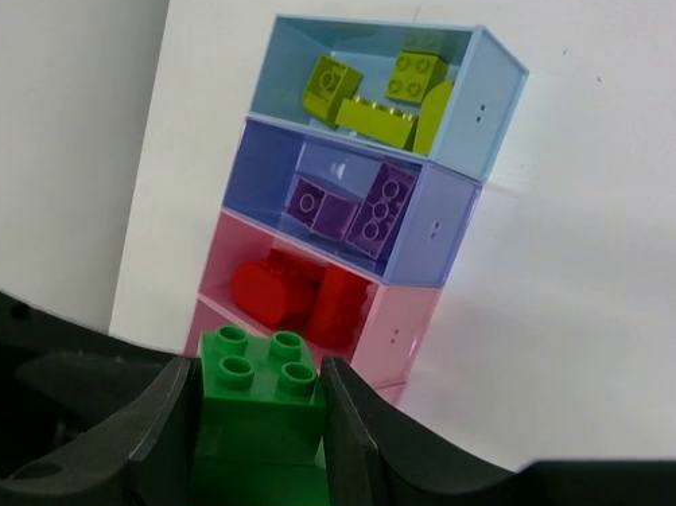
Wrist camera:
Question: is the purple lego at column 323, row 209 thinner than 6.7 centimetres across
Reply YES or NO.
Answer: YES.

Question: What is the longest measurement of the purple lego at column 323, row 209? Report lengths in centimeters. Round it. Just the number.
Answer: 5

